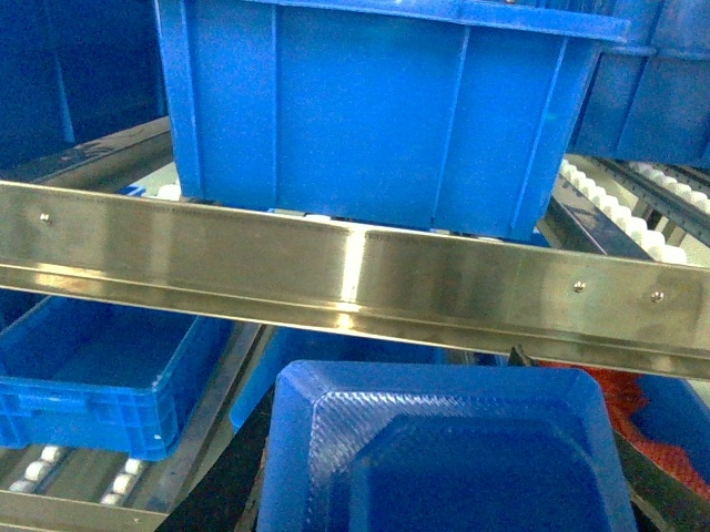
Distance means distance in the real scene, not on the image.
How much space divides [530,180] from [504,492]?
1.079 feet

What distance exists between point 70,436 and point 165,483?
18.7 cm

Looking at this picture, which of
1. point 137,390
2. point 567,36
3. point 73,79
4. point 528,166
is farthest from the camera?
point 137,390

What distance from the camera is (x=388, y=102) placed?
12.92 inches

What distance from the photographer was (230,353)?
1.01 m

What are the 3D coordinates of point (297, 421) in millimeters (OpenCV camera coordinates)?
(-9, 20, 62)

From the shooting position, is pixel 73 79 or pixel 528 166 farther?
pixel 73 79

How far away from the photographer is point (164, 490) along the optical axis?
697mm

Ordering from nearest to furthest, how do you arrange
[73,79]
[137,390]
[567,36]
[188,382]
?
[567,36]
[73,79]
[137,390]
[188,382]

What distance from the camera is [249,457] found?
6.7 cm

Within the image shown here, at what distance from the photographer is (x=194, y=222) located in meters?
0.32

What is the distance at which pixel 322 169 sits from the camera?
14.25 inches

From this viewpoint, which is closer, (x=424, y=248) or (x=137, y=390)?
(x=424, y=248)

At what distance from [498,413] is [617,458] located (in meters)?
0.02

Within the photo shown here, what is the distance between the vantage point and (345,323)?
0.36 meters

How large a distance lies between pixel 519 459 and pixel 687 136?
0.87m

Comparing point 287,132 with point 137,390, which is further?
point 137,390

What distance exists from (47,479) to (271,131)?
73.1cm

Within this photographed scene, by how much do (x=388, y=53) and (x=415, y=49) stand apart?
0.02m

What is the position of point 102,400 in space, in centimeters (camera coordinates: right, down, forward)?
(-40.1, 18.8, 68.3)

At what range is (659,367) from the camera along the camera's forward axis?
359 millimetres

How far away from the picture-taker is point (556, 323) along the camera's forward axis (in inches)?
13.43

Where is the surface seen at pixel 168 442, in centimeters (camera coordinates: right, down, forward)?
(-33.3, 27.9, 75.6)
